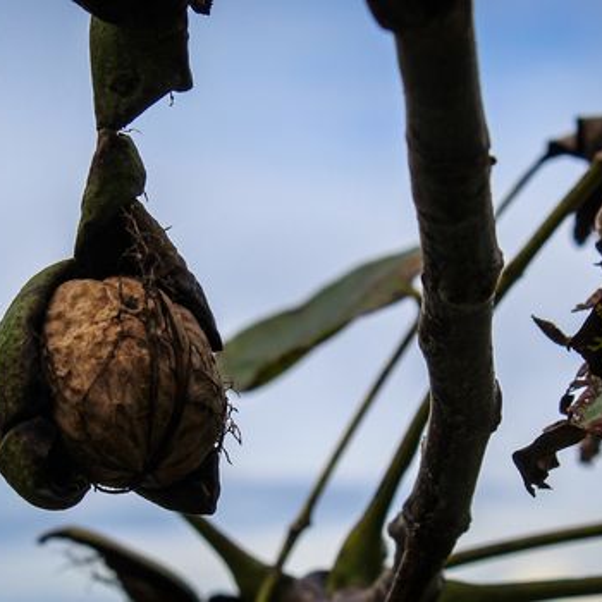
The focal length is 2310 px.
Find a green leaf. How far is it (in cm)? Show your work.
Position in the image: (315, 320)
Edges: (224, 374), (420, 257)
Span in the image = √((420 − 224)² + (374 − 257)²) = 228 px
Actual span ≈ 5.6 cm
Distance from the camera = focal length × actual span ÷ span in the image = 2310 × 5.6 ÷ 228 = 56.7 cm
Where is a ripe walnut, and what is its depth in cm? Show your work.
Position in the image: (131, 382)
Edges: (81, 279), (174, 482)
Span in the image = √((174 − 81)² + (482 − 279)²) = 223 px
Actual span ≈ 3.4 cm
Distance from the camera = focal length × actual span ÷ span in the image = 2310 × 3.4 ÷ 223 = 35.2 cm
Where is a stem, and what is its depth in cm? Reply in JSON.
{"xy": [570, 205], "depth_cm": 46.4}
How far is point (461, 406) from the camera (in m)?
0.34
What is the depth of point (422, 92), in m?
0.30
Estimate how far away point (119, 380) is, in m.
0.35
